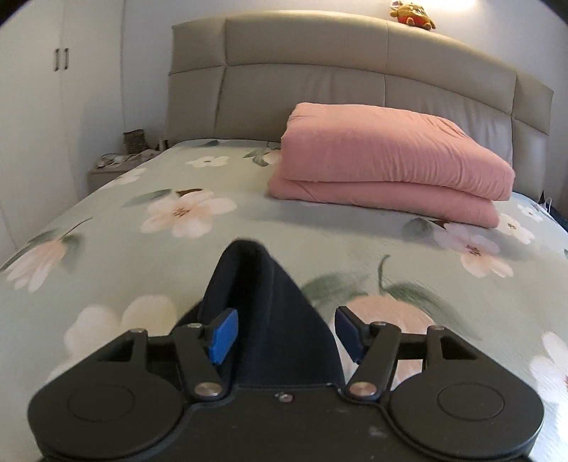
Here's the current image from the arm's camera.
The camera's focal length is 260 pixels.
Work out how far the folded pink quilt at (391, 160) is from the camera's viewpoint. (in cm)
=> 53.3
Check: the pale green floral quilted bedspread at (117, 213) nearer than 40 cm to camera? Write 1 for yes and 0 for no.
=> 0
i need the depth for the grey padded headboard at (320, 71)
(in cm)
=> 91.8
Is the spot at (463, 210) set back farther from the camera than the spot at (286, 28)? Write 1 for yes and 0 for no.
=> 0
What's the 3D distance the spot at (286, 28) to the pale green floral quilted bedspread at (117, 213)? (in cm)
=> 97.7
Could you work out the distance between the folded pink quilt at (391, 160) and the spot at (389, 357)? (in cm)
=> 54.9
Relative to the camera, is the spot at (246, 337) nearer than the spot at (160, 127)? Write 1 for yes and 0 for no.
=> 1
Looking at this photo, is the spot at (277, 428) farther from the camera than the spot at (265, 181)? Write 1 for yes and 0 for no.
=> 0
